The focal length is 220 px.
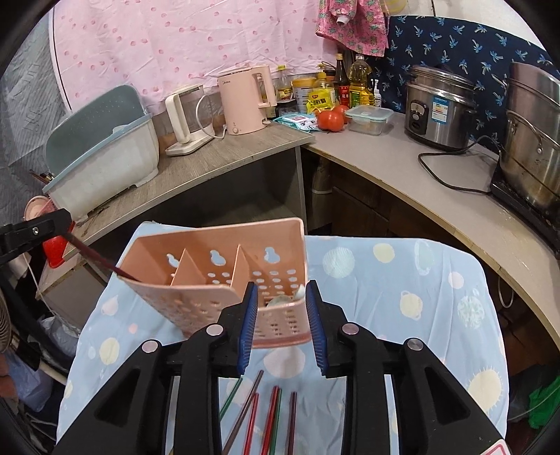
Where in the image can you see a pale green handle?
(292,298)

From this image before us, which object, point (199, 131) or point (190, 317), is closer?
point (190, 317)

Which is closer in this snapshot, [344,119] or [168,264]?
[168,264]

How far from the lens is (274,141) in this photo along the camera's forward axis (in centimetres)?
57.6

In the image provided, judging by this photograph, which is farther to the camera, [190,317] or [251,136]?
[251,136]

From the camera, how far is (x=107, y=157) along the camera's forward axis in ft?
1.315

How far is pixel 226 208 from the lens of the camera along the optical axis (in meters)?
0.961

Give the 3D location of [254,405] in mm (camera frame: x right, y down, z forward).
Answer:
(-30, 191, 188)

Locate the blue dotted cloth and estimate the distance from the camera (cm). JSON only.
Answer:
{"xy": [402, 286], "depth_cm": 25.8}

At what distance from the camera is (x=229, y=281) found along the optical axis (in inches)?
9.75

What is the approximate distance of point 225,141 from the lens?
642 mm

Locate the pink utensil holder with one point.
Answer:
(224,280)

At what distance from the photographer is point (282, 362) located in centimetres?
22.4

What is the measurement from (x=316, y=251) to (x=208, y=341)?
264 millimetres

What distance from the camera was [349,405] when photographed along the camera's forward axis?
0.045 metres

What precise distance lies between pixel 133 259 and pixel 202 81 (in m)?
0.753

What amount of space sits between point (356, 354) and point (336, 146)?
1.952 ft

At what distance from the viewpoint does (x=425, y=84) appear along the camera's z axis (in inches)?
16.13

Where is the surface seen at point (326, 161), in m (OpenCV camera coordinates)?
(0.158, -0.263, 0.728)

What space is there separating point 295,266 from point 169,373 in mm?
169
